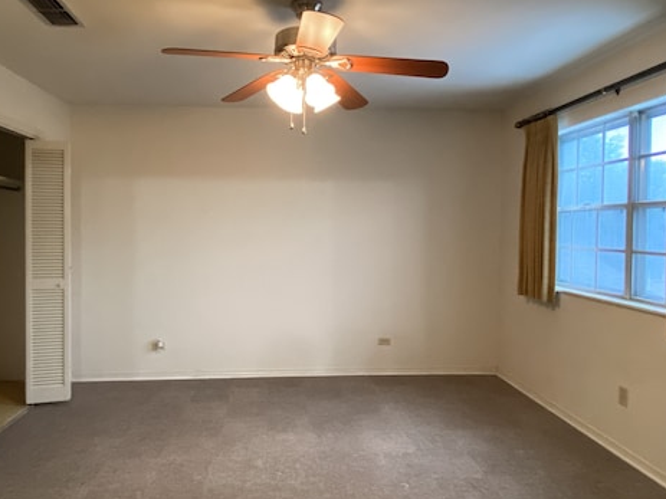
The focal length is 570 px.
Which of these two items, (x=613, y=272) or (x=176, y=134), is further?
(x=176, y=134)

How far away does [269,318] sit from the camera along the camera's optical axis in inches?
210

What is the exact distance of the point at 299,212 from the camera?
5.35m

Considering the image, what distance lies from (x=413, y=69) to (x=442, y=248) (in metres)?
3.02

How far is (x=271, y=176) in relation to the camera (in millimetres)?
5327

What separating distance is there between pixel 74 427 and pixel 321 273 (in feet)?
8.16

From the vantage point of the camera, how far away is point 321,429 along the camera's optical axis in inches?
153

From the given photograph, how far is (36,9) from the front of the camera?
2.95 metres

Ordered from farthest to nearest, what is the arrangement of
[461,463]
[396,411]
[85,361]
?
[85,361], [396,411], [461,463]

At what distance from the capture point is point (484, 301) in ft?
18.0

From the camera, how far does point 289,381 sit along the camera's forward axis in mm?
5125

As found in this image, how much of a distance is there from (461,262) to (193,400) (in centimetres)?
279

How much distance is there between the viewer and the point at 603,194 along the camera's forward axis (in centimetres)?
392

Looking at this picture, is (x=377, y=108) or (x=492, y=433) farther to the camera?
(x=377, y=108)

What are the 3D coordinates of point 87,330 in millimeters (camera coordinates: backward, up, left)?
(-5141, -744, 2262)

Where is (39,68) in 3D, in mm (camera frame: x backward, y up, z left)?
(-3985, 1247, 2029)

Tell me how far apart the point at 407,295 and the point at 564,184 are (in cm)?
173

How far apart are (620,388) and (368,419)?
169 centimetres

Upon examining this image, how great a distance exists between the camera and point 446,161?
18.0ft

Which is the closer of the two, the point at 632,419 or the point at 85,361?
the point at 632,419

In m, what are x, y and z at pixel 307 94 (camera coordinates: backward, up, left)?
(-2.76, 0.74, 0.12)

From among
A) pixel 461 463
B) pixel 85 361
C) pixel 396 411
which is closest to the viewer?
pixel 461 463

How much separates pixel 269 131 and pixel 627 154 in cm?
302
